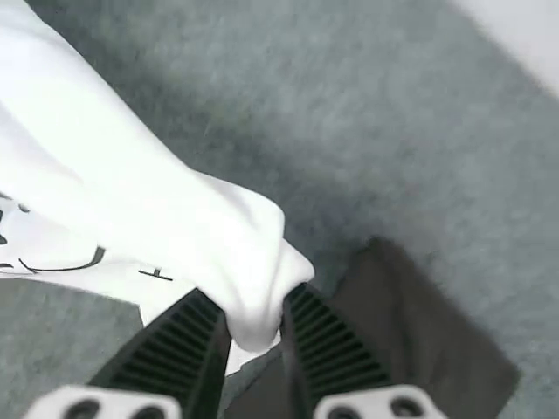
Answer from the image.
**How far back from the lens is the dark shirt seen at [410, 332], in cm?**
28.6 cm

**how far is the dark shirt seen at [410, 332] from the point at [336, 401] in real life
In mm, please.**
233 mm

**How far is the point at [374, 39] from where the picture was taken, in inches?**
13.4 in

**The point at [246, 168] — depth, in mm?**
297 mm

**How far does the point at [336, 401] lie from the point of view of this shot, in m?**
0.073 m

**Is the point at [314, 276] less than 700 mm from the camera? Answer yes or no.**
yes

